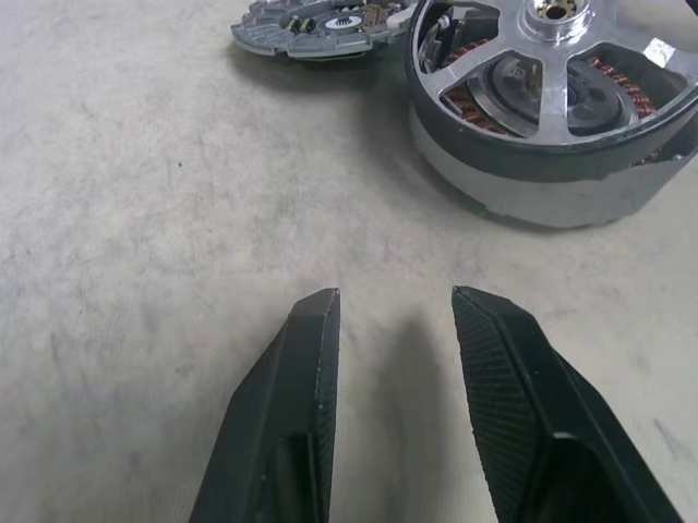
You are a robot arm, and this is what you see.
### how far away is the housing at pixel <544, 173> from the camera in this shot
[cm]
11 cm from the camera.

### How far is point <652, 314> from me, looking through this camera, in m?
Estimated at 0.12 m.

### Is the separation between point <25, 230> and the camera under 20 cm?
Yes

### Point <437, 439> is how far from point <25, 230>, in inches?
I'd say 5 in.

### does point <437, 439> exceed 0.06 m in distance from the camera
Yes

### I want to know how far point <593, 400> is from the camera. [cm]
Roughly 7 cm.

